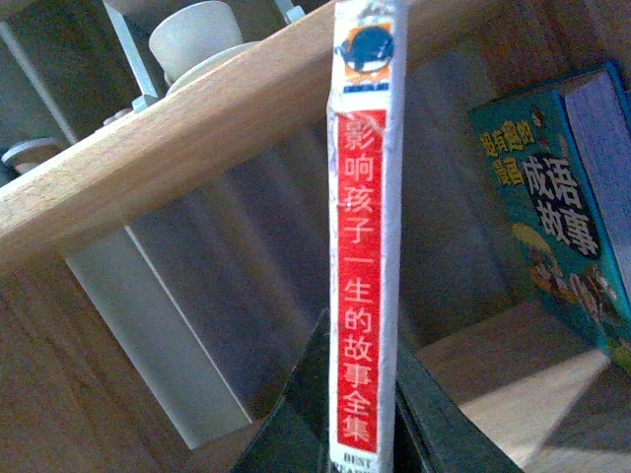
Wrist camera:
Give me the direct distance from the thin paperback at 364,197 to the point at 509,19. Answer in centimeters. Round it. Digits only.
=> 38
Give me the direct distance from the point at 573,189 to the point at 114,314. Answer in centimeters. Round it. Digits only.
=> 61
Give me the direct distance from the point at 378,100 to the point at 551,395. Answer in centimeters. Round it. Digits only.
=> 40
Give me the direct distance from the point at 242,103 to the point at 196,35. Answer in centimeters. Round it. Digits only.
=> 8
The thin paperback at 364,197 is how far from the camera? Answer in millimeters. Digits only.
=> 59
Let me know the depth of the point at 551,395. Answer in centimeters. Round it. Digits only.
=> 35
